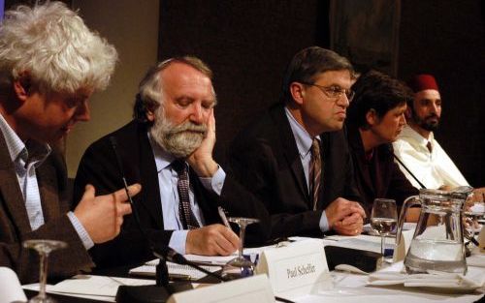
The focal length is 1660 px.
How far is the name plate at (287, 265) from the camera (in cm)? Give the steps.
Edge pixels: (255, 271), (328, 271)
Real size ~ 14.9 cm
Size in the image = 328 - 255 = 73 px
Distance from the camera = focal length * real size / size in the image = 1660 * 14.9 / 73 = 338.8 cm
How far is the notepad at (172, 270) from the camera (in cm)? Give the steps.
Edge pixels: (129, 274), (220, 267)
Real size ~ 19.5 cm
Size in the image = sqrt((220 - 129)**2 + (274 - 267)**2) = 91 px
Distance from the camera = focal length * real size / size in the image = 1660 * 19.5 / 91 = 355.7 cm
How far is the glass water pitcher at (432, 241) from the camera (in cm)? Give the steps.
Edge pixels: (436, 190), (436, 272)
Real size ~ 17.7 cm
Size in the image = 272 - 190 = 82 px
Distance from the camera = focal length * real size / size in the image = 1660 * 17.7 / 82 = 358.3 cm
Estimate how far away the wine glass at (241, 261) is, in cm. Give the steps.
Edge pixels: (242, 217), (237, 278)
Real size ~ 12.8 cm
Size in the image = sqrt((242 - 237)**2 + (278 - 217)**2) = 61 px
Distance from the camera = focal length * real size / size in the image = 1660 * 12.8 / 61 = 348.3 cm
